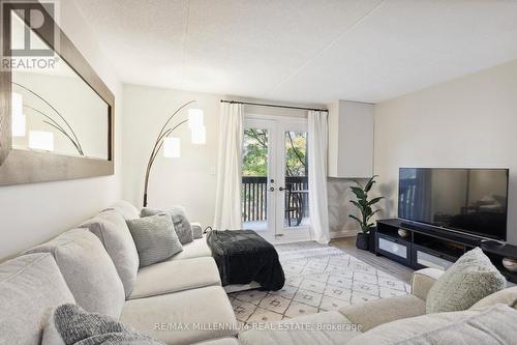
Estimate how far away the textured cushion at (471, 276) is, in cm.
103.4
